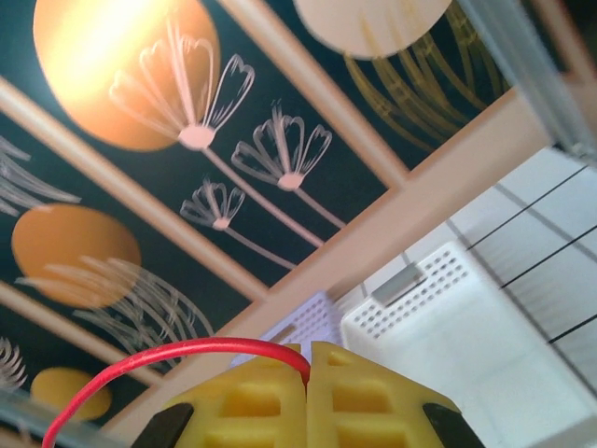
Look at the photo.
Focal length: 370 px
**Which sits further from the lens, the surface at column 86, row 15 or the surface at column 190, row 256?**
surface at column 190, row 256

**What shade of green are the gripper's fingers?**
They are yellow, not green.

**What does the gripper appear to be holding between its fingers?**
A thin, red, cord-like object.

**the depth at the surface at column 447, row 226? Use inches.**
25.7

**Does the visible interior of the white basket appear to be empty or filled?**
The visible interior of the white basket appears to be empty.

**Depth check: is the surface at column 115, row 403 in front of the surface at column 219, row 389 from the camera's point of view?**
Nope

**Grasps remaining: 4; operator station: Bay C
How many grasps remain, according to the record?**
4 grasps.

**how about the white basket at column 438, row 317, is it farther than 30in from the camera**
Nope

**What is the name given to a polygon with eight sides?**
A polygon with eight sides is called an octagon.

